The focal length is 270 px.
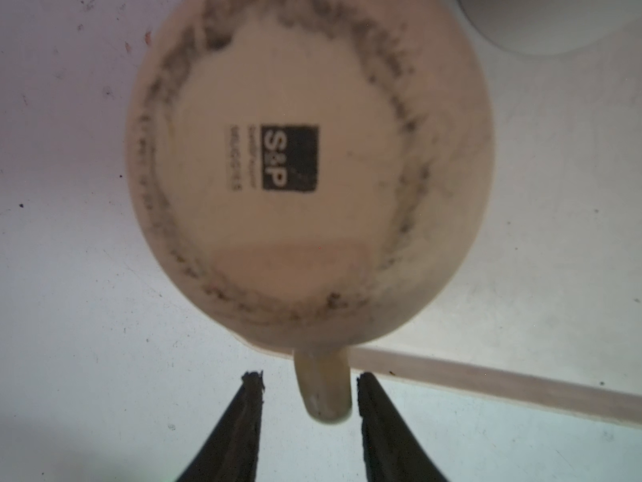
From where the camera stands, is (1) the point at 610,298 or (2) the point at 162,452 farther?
(2) the point at 162,452

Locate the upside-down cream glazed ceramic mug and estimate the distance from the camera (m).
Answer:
(298,175), 0.048 m

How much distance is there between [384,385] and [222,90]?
0.162 m

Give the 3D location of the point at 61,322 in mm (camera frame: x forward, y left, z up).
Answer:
(175, 175, -52)

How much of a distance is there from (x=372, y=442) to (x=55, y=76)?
219 millimetres

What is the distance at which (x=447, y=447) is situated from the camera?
163mm

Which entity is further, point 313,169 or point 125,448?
point 125,448

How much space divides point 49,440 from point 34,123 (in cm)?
21.8

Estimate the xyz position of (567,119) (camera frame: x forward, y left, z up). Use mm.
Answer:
(118, -104, 48)

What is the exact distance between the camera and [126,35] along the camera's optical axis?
0.132 meters

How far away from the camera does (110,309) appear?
0.168 m

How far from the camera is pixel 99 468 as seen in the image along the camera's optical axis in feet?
0.659

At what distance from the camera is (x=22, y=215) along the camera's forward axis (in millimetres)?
161

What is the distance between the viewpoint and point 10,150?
0.152 m

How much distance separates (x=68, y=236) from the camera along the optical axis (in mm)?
160

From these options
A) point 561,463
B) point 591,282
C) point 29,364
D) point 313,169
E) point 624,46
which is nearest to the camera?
point 313,169

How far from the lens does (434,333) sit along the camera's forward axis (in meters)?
0.146

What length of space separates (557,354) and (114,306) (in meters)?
0.252
